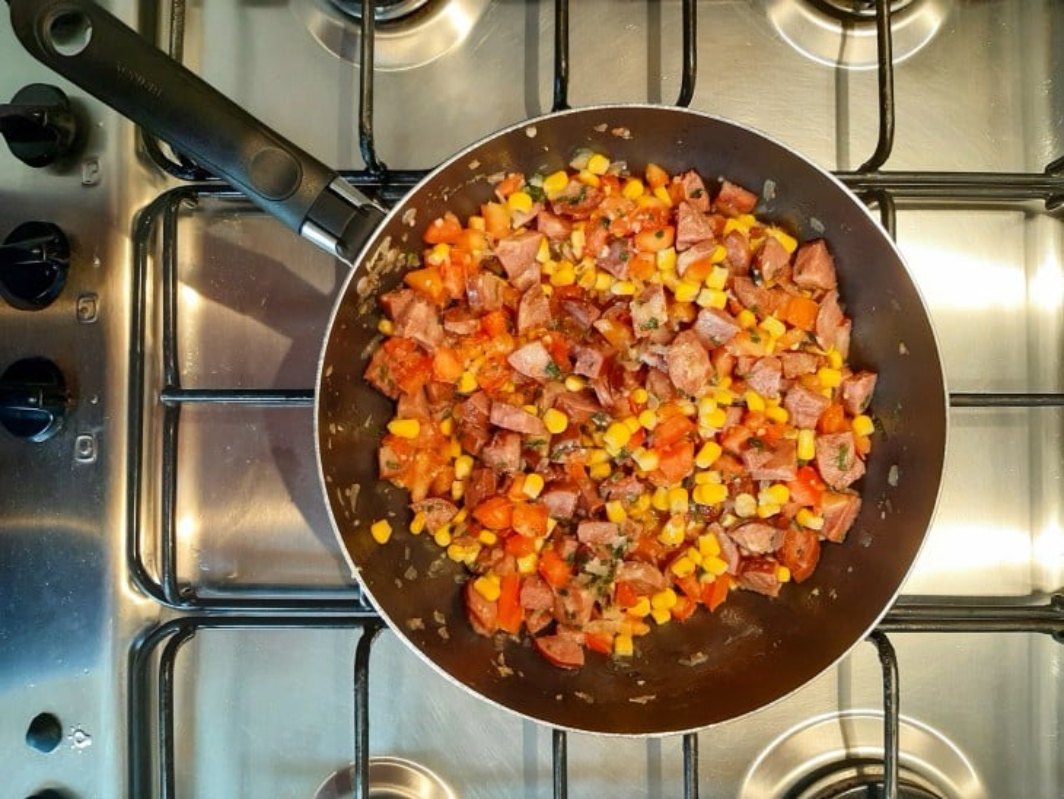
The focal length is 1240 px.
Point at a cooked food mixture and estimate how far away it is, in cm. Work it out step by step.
Position in the image: (620, 401)
Edges: (384, 344), (860, 462)
Apparent size = √((860 − 384)² + (462 − 344)²) = 490 px
True size ≈ 21.5 cm
Depth = focal length × true size / apparent size = 1240 × 21.5 / 490 = 54.4 cm
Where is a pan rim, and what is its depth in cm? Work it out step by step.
Position in the image: (593, 111)
Edges: (327, 334), (943, 461)
Apparent size = √((943 − 327)² + (461 − 334)²) = 629 px
True size ≈ 25.4 cm
Depth = focal length × true size / apparent size = 1240 × 25.4 / 629 = 50.1 cm
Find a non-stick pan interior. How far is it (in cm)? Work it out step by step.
Position in the image: (745, 623)
Edges: (456, 680), (859, 203)
Apparent size = √((859 − 456)² + (680 − 203)²) = 624 px
True size ≈ 26.7 cm
Depth = focal length × true size / apparent size = 1240 × 26.7 / 624 = 53.1 cm
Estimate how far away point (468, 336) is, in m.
0.540
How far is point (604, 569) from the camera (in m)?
0.540
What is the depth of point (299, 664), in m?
0.554
